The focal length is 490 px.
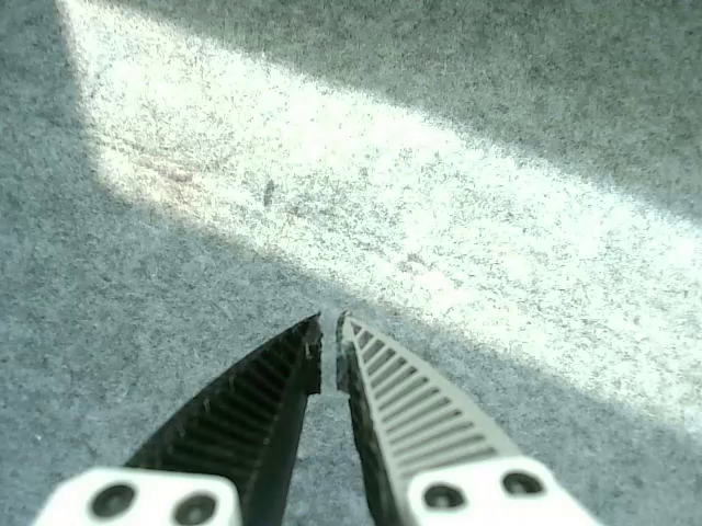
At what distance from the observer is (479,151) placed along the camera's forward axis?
0.221 m

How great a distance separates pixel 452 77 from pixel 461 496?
0.658 feet

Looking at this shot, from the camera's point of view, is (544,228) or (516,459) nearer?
(516,459)

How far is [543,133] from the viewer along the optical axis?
0.703ft

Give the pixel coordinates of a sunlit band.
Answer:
(439, 219)

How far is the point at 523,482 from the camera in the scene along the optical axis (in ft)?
0.249

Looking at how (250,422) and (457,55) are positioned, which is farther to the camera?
(457,55)

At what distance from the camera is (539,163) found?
0.697 feet

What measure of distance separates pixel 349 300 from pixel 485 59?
0.416 ft

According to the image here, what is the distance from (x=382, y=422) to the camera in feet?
0.305

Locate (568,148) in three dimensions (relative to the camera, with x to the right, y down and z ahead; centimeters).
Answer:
(9.2, -4.7, 21.0)

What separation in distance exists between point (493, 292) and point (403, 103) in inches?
3.88

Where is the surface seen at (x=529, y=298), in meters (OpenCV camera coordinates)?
(0.074, 0.016, 0.204)

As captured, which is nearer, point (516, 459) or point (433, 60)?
point (516, 459)

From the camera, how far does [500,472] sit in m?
0.076

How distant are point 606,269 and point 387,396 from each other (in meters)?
0.138

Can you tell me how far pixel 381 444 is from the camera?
0.288ft

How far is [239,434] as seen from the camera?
9.2cm
